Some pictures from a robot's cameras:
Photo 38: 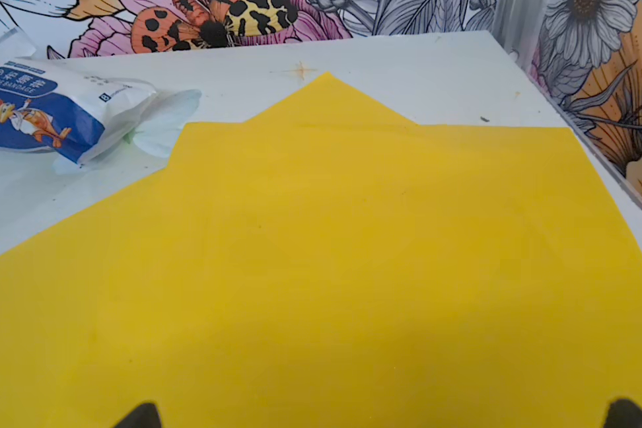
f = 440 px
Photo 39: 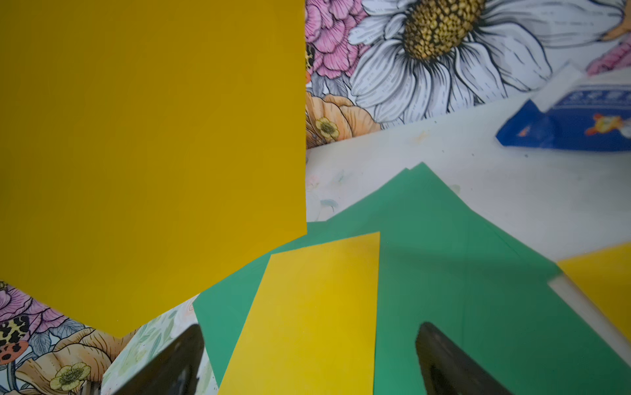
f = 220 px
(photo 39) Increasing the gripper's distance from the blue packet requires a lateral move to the left.
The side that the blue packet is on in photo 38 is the left.
